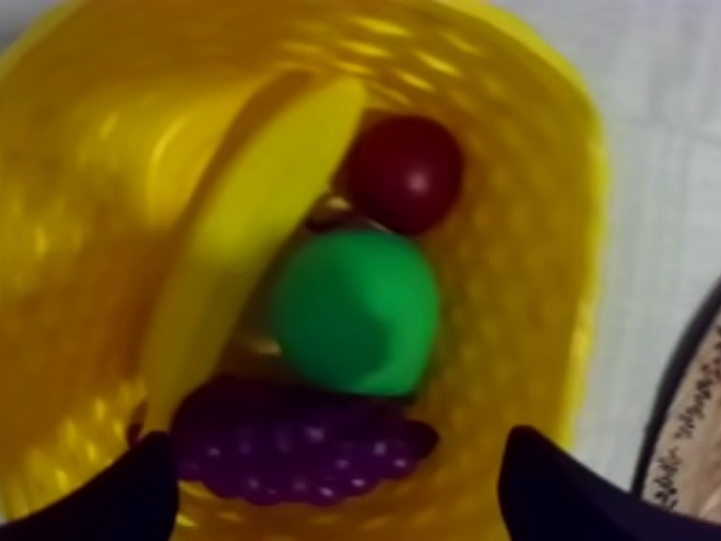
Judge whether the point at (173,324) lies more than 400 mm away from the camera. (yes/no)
No
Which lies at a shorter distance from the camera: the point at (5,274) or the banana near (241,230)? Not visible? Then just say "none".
The point at (5,274)
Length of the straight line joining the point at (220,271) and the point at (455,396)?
110 mm
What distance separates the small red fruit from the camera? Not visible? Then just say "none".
215 mm
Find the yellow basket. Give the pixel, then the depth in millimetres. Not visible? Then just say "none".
(61,288), 173 mm
